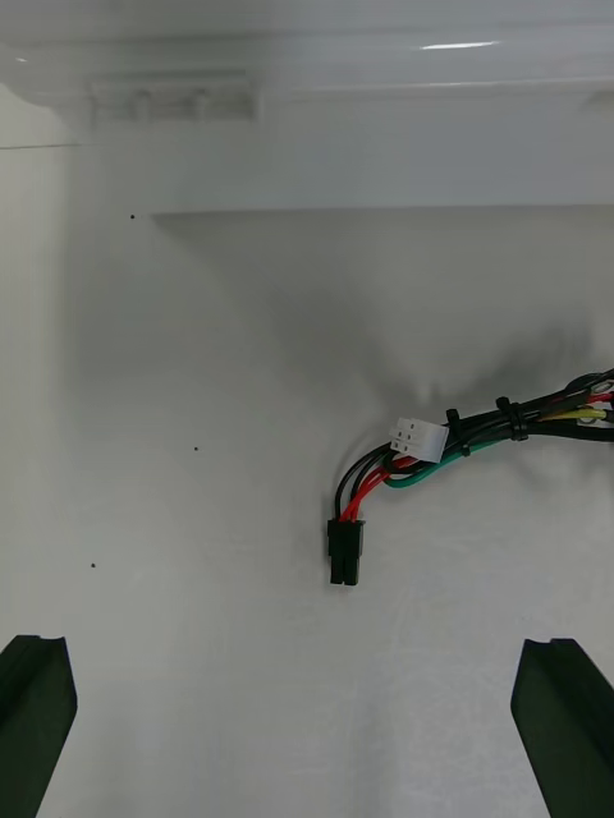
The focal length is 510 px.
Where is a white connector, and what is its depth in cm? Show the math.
Position in the image: (416, 439)
Endpoints: (390, 432), (444, 446)
Apparent span = sqrt((444 - 390)^2 + (446 - 432)^2) = 56 px
True span: about 2.2 cm
Depth = focal length * true span / apparent span = 510 * 2.2 / 56 = 20.0 cm
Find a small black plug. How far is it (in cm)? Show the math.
Position in the image: (344, 546)
Endpoints: (342, 583), (345, 522)
Apparent span = sqrt((345 - 342)^2 + (583 - 522)^2) = 61 px
True span: about 2.5 cm
Depth = focal length * true span / apparent span = 510 * 2.5 / 61 = 20.9 cm
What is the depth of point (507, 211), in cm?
22.3
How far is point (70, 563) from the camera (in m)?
0.22
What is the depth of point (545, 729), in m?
0.09
